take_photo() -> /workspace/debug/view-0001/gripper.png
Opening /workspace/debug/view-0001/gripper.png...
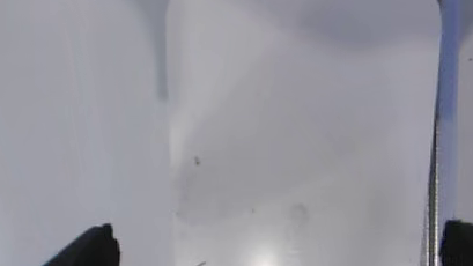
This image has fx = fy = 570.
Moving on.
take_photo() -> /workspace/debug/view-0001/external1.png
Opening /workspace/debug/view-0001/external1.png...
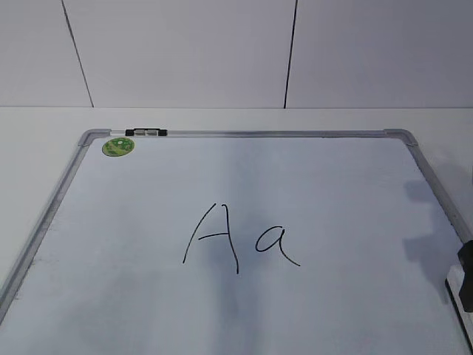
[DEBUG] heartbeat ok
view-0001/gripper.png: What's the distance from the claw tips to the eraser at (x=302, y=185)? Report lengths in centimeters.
2.8 centimeters
